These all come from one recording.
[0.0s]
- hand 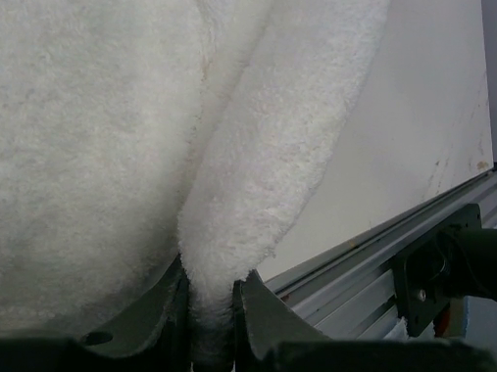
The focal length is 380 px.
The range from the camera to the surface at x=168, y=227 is 14.8 cm.
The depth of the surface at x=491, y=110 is 56.2 cm.
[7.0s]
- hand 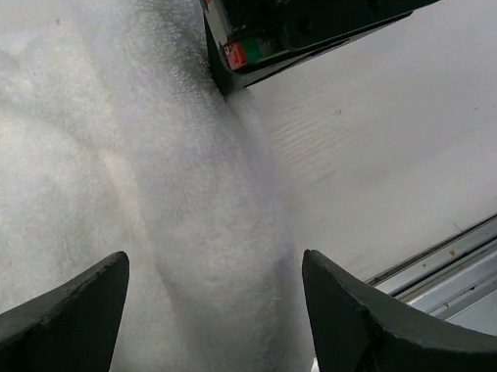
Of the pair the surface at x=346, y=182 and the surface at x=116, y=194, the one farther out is the surface at x=346, y=182.
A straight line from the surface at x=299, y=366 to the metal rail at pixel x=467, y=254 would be 13.0 cm long.
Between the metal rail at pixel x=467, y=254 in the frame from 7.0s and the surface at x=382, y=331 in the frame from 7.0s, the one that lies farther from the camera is the metal rail at pixel x=467, y=254 in the frame from 7.0s.
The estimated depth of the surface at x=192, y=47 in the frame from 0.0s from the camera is 16.2 cm.
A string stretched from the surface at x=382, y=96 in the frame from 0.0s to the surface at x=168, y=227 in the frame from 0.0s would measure 22.2 cm.
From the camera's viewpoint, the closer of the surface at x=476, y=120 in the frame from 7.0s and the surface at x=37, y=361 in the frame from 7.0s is the surface at x=37, y=361 in the frame from 7.0s.
